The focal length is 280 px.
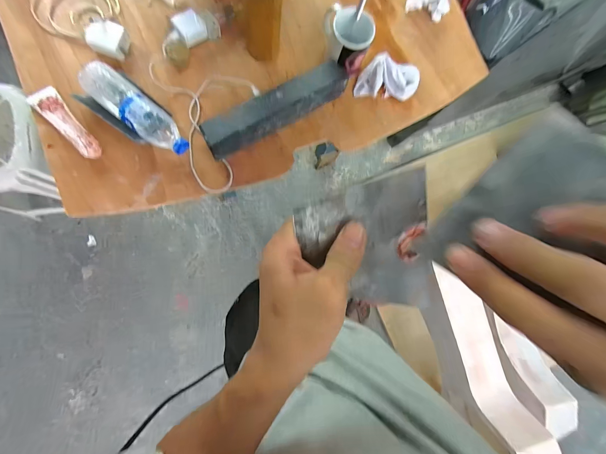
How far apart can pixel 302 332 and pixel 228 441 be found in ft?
0.394

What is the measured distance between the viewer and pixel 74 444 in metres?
1.158

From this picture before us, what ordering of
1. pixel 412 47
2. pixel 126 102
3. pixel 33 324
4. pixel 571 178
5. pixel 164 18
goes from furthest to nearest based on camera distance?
pixel 33 324, pixel 412 47, pixel 164 18, pixel 126 102, pixel 571 178

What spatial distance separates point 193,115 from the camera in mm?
555

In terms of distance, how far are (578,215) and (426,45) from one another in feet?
2.257

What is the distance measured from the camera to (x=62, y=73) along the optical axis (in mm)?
532

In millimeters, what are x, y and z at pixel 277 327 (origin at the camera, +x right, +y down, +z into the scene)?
(-17, 67, 186)

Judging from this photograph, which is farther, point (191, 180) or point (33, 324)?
point (33, 324)

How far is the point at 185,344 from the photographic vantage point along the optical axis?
3.908 feet

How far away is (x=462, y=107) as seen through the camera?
1347mm

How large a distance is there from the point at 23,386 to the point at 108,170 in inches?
47.72

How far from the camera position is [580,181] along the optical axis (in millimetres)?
143

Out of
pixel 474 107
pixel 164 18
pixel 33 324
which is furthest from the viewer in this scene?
pixel 474 107

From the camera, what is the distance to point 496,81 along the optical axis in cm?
117.8

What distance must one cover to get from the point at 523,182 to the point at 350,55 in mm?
499

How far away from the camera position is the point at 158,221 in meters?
1.215

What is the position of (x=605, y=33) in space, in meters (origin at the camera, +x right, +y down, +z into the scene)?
(1.149, -0.737, 1.055)

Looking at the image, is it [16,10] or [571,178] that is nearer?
[571,178]

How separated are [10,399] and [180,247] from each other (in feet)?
2.851

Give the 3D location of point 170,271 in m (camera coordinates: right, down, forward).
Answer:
(-0.586, 0.198, 1.226)

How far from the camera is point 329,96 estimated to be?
1.869 ft

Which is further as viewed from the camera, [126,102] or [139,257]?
[139,257]

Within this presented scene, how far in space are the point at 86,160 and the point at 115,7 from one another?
0.326 metres
